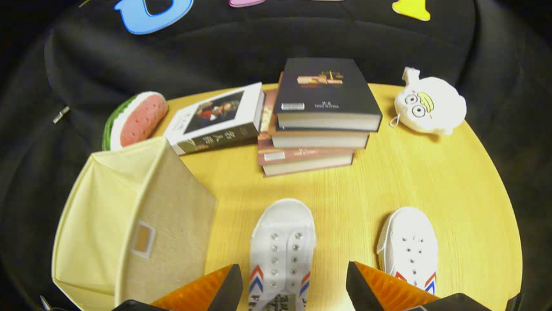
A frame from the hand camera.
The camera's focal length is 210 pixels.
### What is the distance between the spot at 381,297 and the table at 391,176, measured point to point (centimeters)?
31.9

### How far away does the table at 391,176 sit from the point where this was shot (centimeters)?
34.7

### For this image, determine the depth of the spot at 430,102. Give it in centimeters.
36.8

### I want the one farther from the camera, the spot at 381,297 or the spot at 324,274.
spot at 324,274

